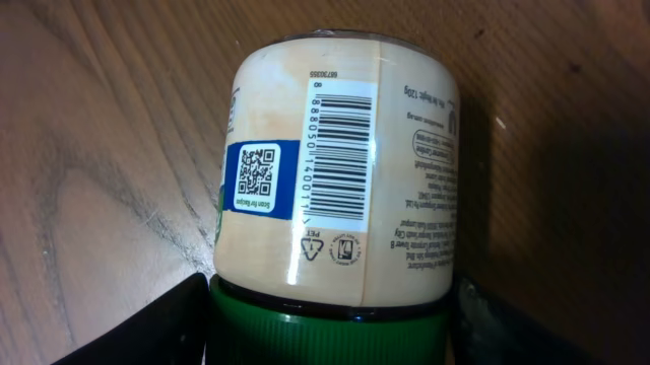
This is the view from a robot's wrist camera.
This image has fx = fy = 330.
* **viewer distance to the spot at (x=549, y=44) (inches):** 5
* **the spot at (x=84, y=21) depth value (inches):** 6
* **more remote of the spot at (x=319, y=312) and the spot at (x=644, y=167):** spot at (x=644, y=167)
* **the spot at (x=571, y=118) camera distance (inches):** 5
